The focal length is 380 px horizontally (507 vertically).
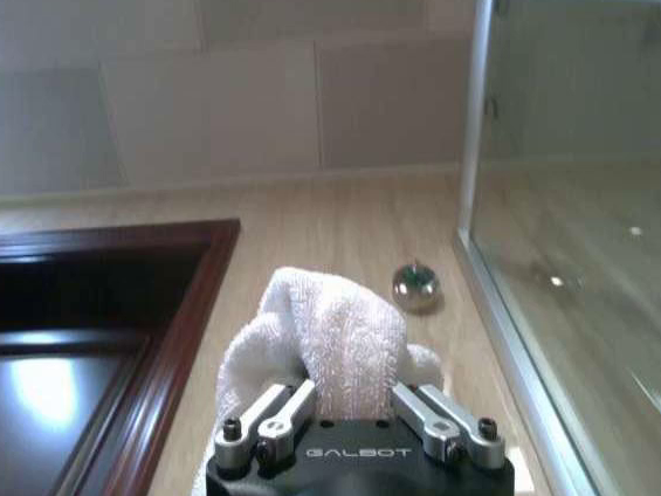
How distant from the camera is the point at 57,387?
775 millimetres

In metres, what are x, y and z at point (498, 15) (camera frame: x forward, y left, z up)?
(0.679, -0.301, 0.312)

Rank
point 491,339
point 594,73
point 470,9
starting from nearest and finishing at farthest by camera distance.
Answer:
point 594,73 → point 491,339 → point 470,9

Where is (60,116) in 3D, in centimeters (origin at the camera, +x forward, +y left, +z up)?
(111.7, 80.9, 29.5)

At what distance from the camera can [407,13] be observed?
1.013 meters

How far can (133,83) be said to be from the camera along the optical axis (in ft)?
3.554

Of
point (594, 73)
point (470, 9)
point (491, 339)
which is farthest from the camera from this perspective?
point (470, 9)

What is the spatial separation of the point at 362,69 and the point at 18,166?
109.2 cm

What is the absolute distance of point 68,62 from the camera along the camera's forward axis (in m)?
1.064

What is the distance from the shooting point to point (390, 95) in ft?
3.583

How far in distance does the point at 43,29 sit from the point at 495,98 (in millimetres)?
1176

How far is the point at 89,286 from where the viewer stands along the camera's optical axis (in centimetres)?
93.7

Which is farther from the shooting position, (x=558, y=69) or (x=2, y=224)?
(x=2, y=224)

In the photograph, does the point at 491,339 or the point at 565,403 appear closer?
the point at 565,403

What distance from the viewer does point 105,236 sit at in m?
0.975

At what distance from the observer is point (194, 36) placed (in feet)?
3.409

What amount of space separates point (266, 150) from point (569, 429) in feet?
3.049

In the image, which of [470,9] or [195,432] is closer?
[195,432]

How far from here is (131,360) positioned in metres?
0.815

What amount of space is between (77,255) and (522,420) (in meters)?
0.992

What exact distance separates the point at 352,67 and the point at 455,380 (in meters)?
0.729

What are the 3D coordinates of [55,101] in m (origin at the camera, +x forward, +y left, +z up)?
(1.102, 0.812, 0.325)

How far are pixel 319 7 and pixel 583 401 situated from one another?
0.895m
